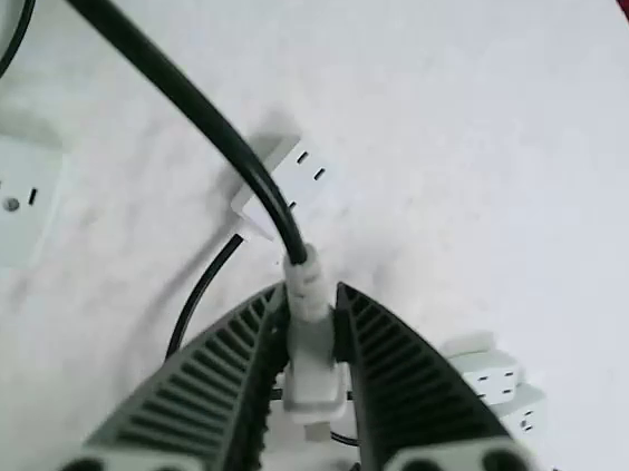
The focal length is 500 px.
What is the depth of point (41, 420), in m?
0.227
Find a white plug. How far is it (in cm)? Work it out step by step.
Location: (492, 373)
Edges: (475, 353), (513, 398)
Size in pixels = √((513 − 475)² + (398 − 353)²) = 59 px
Actual size ≈ 3.9 cm
Distance from the camera = focal length × actual size ÷ size in pixels = 500 × 3.9 ÷ 59 = 33.1 cm
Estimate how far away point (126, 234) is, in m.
0.236
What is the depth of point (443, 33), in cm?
31.3
